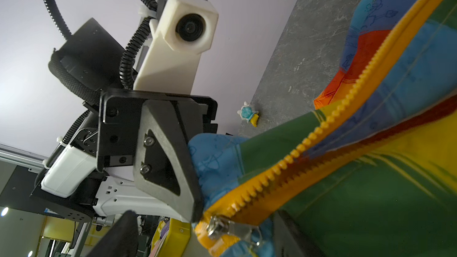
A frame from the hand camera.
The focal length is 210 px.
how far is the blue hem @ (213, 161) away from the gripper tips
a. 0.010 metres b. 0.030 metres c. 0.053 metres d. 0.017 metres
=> b. 0.030 metres
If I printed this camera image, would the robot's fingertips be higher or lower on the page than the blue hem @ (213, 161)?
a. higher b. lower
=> b. lower
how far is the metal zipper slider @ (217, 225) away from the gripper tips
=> 0.008 metres
